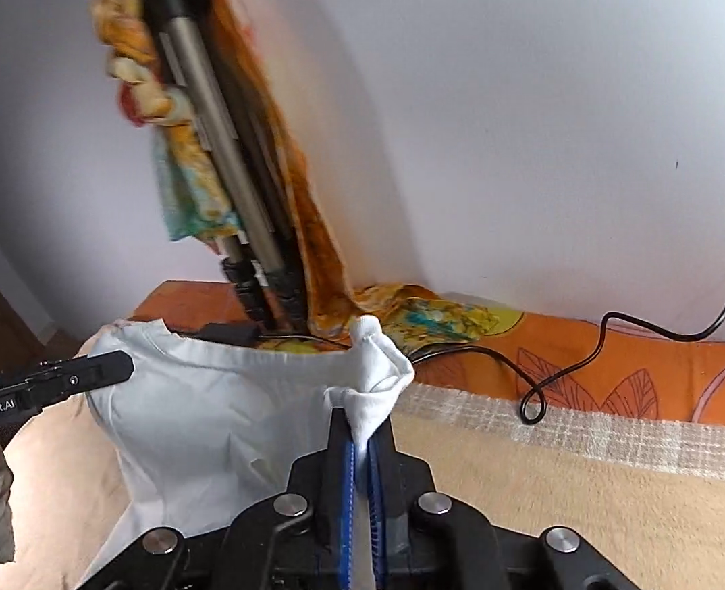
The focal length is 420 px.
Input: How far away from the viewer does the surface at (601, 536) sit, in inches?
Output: around 6.5 inches
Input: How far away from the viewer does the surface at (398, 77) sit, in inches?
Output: around 9.1 inches
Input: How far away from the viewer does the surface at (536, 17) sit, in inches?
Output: around 6.7 inches
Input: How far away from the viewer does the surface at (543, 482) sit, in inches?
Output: around 7.9 inches
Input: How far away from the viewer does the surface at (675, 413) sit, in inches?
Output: around 8.0 inches
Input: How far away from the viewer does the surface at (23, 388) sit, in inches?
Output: around 5.1 inches
